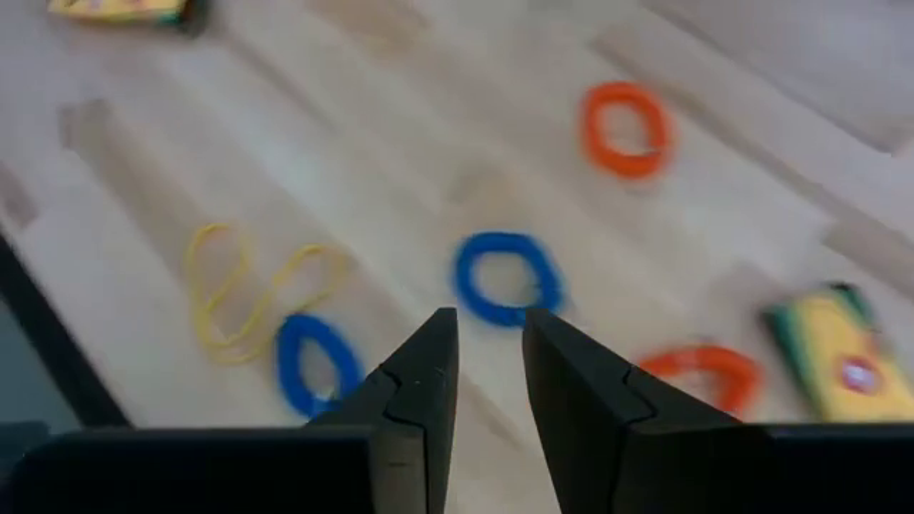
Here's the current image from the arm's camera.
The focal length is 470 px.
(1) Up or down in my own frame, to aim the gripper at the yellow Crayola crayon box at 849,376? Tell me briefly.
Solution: Move the gripper down.
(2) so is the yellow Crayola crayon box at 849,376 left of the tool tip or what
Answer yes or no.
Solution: No.
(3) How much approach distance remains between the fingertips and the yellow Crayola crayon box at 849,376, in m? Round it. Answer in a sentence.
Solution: Ignoring sideways offset, the yellow Crayola crayon box at 849,376 is ahead of the fingertips along the gripper's axis by 0.06 meters.
